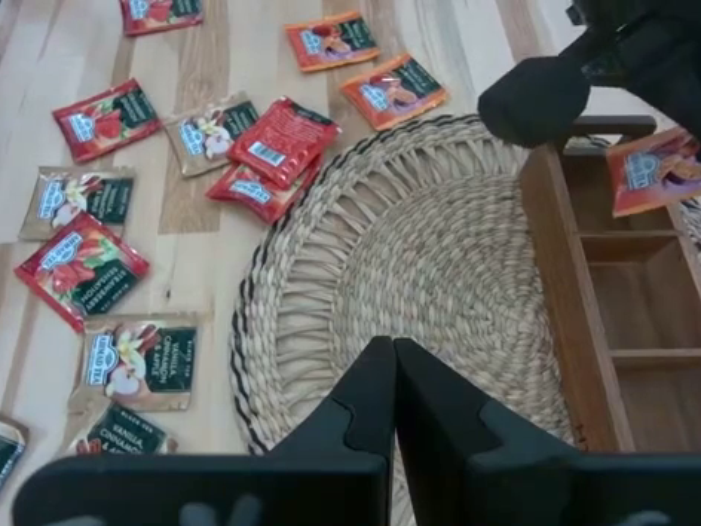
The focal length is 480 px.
With the origin at the orange peach tea sachet seen at (395, 91) and x increasing to the right in the image, is the red tea sachet seen at (109, 121)'s x coordinate negative or positive?
Negative
Which object has less sideways clearance from the picture's left border, the orange peach tea sachet seen at (395, 91) or the red tea sachet seen at (109, 121)?
The red tea sachet
Would turning the camera to the left make the wooden tray seen at (657, 394) drift toward the edge of the frame?
Yes
